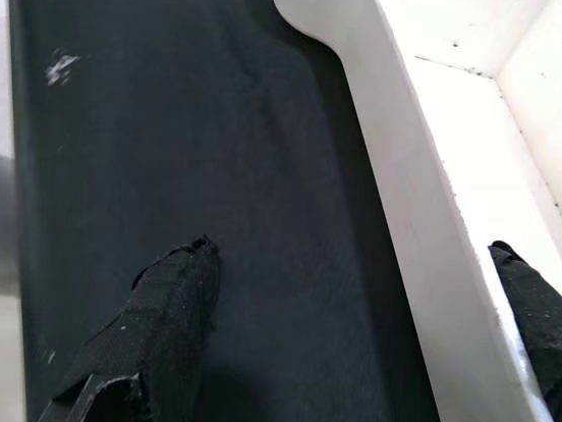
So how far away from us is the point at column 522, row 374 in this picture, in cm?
That's 6.9 centimeters.
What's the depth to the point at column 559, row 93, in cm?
Maybe 15.1 centimeters.
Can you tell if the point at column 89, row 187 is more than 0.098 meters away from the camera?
Yes
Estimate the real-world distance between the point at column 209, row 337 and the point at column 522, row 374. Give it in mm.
Looks like 65 millimeters.
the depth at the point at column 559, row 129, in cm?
It's about 16.0 centimeters away.
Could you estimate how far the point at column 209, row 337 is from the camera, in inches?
Its depth is about 3.8 inches.
